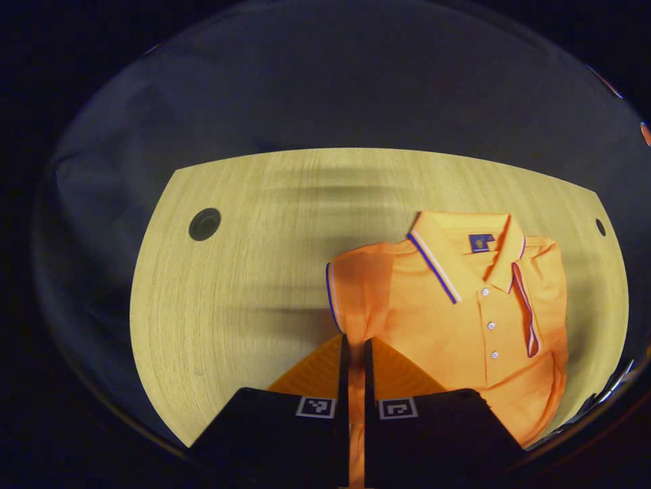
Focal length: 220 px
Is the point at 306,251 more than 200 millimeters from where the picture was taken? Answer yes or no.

Yes

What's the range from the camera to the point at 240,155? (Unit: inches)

14.5 inches

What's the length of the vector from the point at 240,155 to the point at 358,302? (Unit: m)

0.373 meters

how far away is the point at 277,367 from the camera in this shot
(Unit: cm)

21.8 centimeters

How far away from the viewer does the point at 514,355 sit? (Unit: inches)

6.6 inches

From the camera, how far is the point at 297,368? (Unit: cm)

10.5 centimeters

